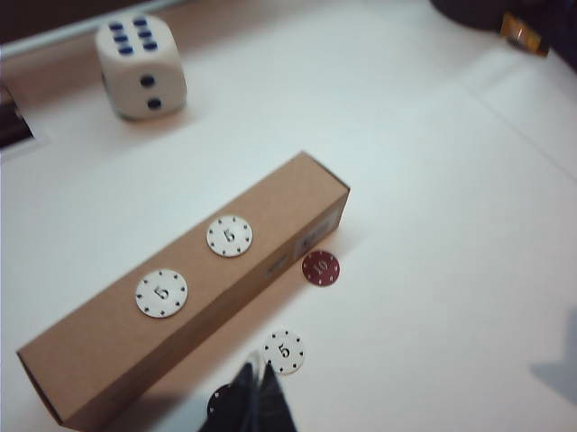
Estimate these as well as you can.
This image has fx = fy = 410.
Should you shift left or right to be lined up with the large die located at (142, 76)?
[A] right
[B] left
Answer:
[B]
The gripper must shift which way to line up with the box located at (99, 357), left or right?
[A] right
[B] left
Answer:
[B]
Measured only along the gripper's pointing direction, how far away from the fingertips is the box located at (99, 357)?
[A] 14.1 cm
[B] 27.1 cm
[C] 51.9 cm
Answer:
[A]
